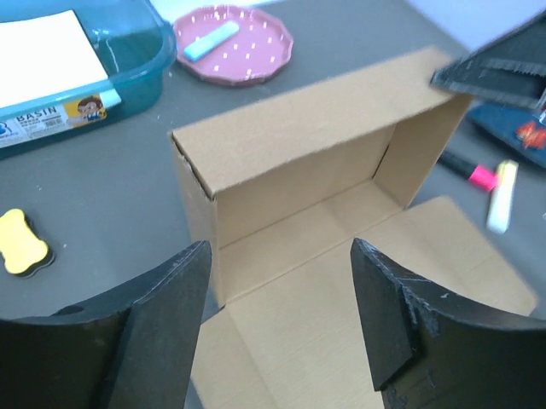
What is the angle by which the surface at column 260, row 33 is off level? 2°.
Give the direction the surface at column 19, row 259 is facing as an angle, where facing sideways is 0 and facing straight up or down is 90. 88°.
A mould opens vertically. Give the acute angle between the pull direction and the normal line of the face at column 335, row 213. 1°.
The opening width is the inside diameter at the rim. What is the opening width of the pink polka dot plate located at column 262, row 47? 180 millimetres.
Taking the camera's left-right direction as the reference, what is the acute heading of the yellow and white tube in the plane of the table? 64°.
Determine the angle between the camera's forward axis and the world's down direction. 31°.
